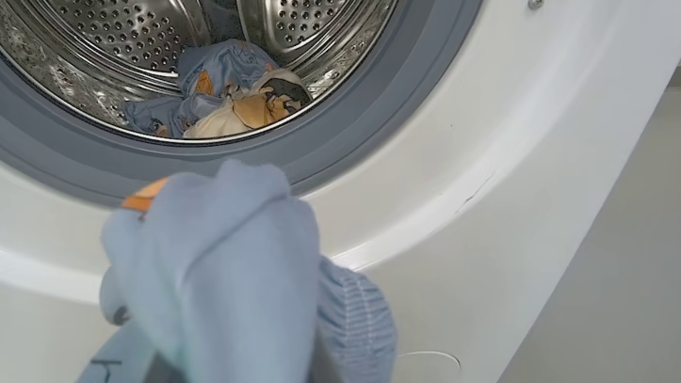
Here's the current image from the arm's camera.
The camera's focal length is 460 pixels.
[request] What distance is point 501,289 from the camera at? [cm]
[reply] 42.0 centimetres, roughly.
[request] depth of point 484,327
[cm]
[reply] The depth is 45.4 centimetres.
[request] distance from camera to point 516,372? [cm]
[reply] 59.8 centimetres or so.
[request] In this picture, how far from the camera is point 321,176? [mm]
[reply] Estimated at 320 millimetres.
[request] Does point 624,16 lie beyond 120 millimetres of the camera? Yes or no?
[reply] yes
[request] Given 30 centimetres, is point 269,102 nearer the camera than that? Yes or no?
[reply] no
